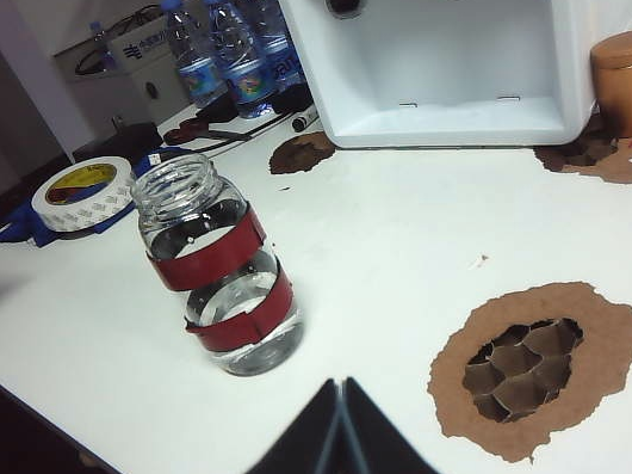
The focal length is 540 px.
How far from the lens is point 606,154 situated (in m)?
0.390

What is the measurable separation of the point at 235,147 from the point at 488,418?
52.0 cm

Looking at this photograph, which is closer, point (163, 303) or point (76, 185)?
point (163, 303)

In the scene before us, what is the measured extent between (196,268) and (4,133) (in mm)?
4101

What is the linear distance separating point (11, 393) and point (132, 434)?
150 mm

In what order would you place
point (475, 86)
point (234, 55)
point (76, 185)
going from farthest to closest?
point (234, 55) → point (76, 185) → point (475, 86)

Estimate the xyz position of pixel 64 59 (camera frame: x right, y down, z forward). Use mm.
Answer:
(-1000, -708, 2226)

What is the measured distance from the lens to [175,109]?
2.025m

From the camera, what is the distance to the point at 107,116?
7.177 feet

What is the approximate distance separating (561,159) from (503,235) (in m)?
0.098

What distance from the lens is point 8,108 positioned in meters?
3.768

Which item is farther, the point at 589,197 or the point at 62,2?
the point at 62,2

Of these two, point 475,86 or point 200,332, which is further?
point 475,86

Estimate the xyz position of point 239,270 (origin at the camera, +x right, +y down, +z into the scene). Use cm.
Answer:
(-4.2, 1.8, 30.0)

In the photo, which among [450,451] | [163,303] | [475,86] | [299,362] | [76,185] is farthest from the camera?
[76,185]

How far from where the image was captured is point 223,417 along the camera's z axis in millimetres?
311

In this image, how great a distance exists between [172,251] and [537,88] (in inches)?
12.99

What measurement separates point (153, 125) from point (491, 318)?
56.0cm

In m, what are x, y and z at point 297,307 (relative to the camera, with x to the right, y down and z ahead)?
(-0.011, 0.044, 0.335)

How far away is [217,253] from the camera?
289 mm

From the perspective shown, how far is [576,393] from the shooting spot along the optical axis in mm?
240

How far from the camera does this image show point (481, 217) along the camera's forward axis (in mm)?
380

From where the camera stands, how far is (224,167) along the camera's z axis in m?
0.649
